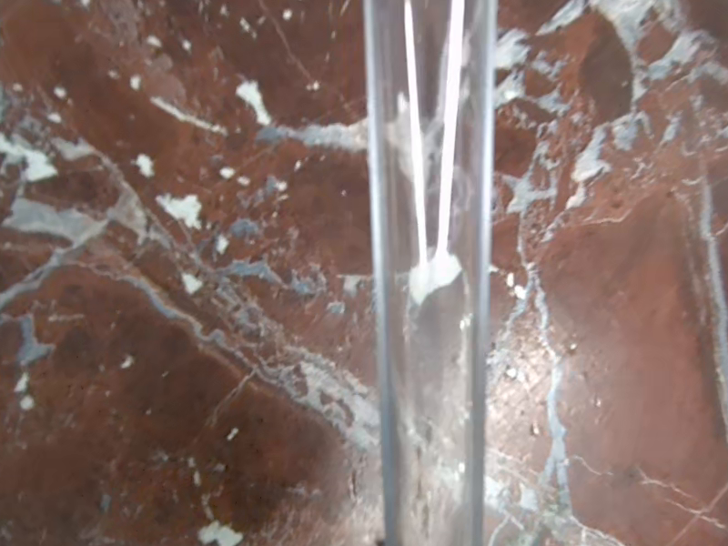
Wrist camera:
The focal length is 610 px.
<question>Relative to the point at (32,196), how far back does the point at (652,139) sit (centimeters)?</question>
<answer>3.0 cm</answer>
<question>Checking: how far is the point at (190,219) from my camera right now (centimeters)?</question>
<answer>14.2 cm</answer>
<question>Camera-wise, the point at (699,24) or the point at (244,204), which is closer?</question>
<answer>the point at (244,204)</answer>
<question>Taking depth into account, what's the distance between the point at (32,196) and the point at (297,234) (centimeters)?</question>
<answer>5.5 cm</answer>
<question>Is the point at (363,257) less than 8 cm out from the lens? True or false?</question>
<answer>false</answer>
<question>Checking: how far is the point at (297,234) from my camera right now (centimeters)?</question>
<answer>14.7 cm</answer>
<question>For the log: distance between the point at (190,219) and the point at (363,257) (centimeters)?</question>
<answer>4.0 cm</answer>
